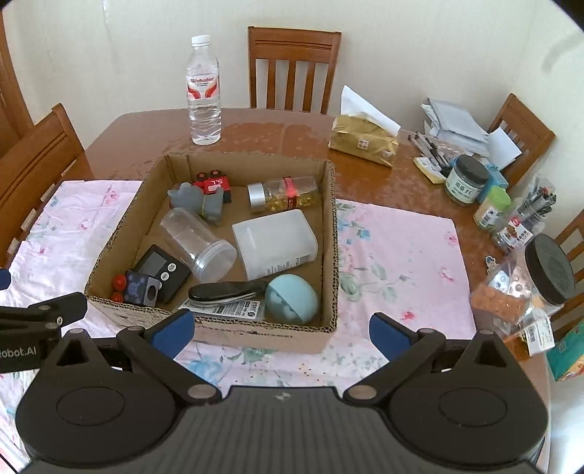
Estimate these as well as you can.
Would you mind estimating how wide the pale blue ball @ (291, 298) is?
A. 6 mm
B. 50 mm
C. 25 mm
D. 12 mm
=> B.
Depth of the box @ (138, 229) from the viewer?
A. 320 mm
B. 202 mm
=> A.
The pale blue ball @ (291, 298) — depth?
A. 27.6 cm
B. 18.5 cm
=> A.
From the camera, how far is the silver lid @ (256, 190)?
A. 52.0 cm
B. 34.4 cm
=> B.
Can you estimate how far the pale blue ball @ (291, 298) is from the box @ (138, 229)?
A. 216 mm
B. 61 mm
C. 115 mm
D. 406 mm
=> A.
